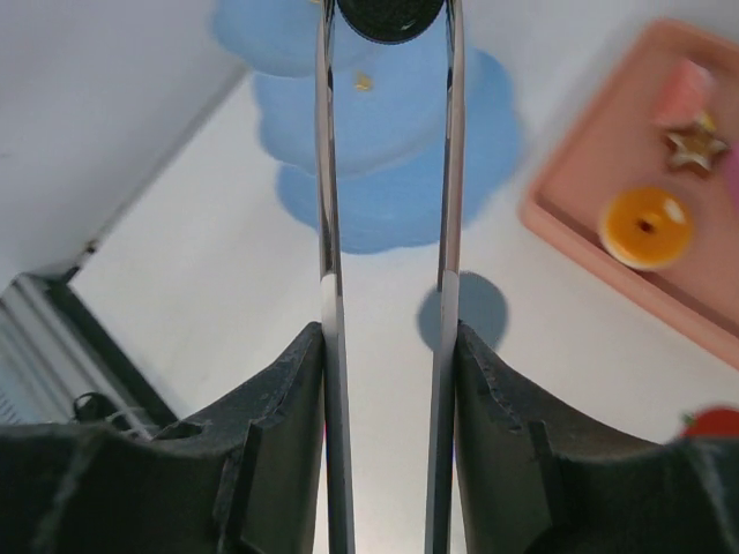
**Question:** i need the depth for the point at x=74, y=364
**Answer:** The point at x=74, y=364 has a depth from the camera of 58.4 centimeters.

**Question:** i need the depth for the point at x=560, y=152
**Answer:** The point at x=560, y=152 has a depth from the camera of 43.7 centimeters.

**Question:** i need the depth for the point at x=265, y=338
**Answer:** The point at x=265, y=338 has a depth from the camera of 51.9 centimeters.

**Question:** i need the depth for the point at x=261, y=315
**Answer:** The point at x=261, y=315 has a depth from the camera of 52.7 centimeters.

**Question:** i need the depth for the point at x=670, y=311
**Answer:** The point at x=670, y=311 has a depth from the camera of 38.2 centimeters.

